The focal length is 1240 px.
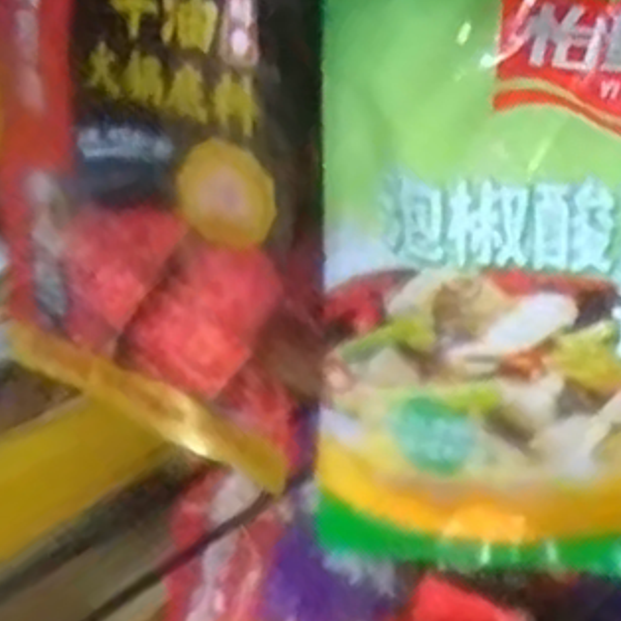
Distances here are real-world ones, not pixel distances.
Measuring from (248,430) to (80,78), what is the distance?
13.9 centimetres

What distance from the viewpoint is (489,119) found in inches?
16.15

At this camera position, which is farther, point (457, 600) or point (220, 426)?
point (457, 600)

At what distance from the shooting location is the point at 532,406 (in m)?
0.436

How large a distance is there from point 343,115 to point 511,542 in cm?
17.9

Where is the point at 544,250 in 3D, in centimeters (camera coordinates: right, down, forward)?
(7.9, -2.0, 41.5)

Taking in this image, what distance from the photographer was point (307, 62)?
15.87 inches

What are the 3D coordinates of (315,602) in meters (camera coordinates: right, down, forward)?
(0.003, 0.149, 0.641)

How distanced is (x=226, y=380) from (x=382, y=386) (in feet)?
0.192

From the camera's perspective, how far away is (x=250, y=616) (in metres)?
0.653

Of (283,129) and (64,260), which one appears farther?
(64,260)

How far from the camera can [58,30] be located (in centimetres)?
45.5

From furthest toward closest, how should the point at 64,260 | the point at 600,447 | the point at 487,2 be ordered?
the point at 64,260 > the point at 600,447 > the point at 487,2

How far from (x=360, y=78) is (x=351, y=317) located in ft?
0.306

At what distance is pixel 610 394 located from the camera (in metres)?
0.425

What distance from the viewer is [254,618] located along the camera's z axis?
652 mm

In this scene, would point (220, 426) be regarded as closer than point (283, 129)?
No

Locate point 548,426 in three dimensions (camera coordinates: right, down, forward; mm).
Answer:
(84, 41, 437)

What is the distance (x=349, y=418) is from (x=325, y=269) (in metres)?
0.062

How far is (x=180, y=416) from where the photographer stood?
18.71 inches

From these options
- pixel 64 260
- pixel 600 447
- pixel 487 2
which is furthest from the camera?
pixel 64 260

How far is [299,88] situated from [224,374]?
0.109m

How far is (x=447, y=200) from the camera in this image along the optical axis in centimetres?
41.8
